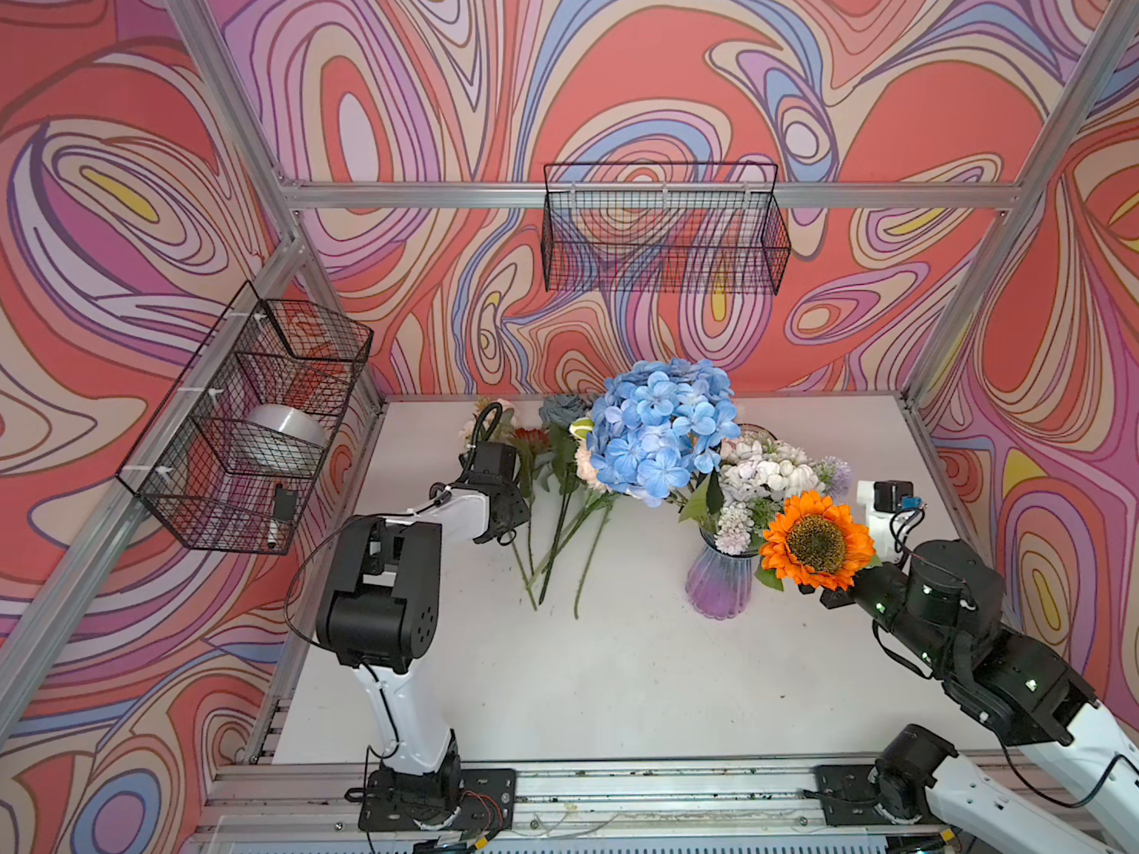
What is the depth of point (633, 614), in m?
0.92
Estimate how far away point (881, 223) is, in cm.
100.5
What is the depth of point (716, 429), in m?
0.56
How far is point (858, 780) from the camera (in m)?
0.76
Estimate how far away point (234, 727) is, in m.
0.80
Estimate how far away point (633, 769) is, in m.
0.78
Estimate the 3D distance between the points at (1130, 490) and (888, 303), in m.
0.54
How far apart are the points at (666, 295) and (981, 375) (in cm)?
61.4
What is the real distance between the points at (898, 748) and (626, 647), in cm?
38.7
